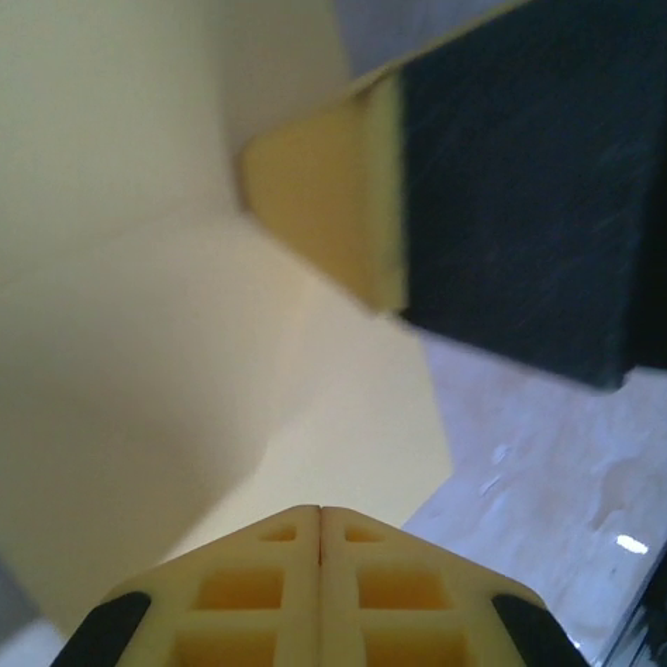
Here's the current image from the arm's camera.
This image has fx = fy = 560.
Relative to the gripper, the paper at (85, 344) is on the left.
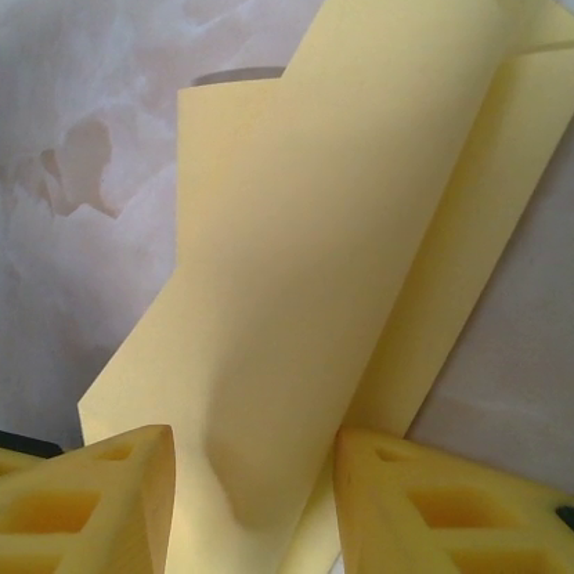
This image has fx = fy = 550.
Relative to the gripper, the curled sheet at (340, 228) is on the right.
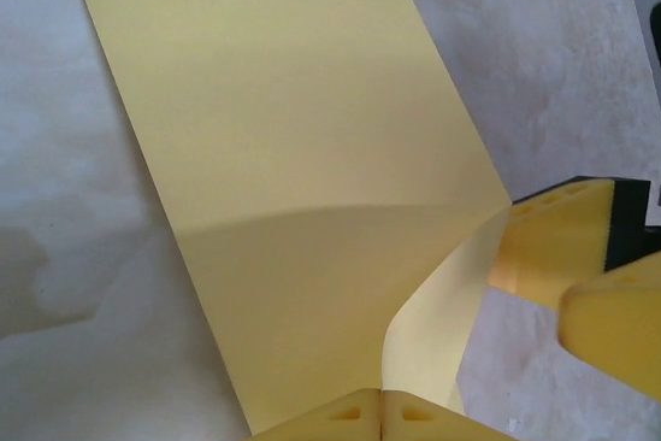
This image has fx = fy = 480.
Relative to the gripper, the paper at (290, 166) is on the left.
